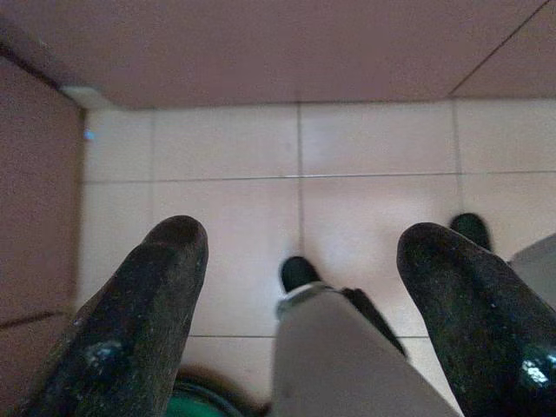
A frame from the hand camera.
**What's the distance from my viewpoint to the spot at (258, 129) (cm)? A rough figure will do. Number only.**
66

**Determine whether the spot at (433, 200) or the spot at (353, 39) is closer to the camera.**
spot at (353, 39)

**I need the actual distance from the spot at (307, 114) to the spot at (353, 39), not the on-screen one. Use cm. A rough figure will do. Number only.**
22

